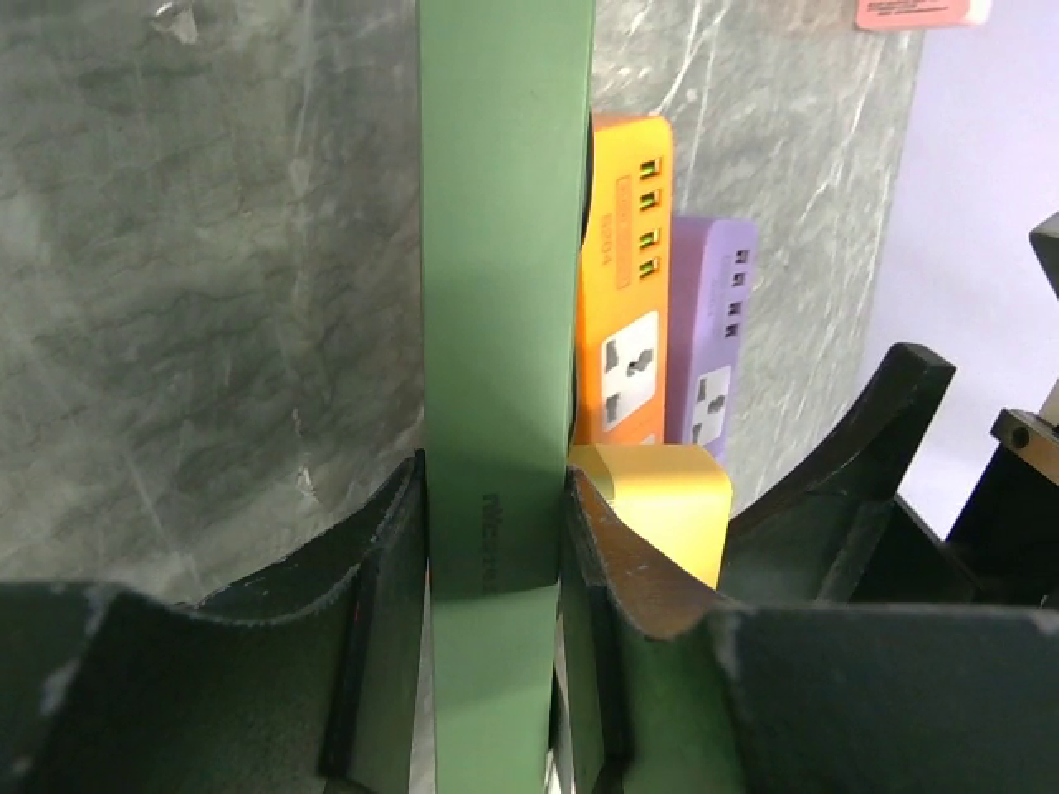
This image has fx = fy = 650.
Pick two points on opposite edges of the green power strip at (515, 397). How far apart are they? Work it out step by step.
Physical span: about 2.7 cm
Edge pixels: (426, 397), (568, 397)
Span in the image = 568 - 426 = 142 px
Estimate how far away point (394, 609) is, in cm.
9.5
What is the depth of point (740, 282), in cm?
27.5
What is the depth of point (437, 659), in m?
0.14
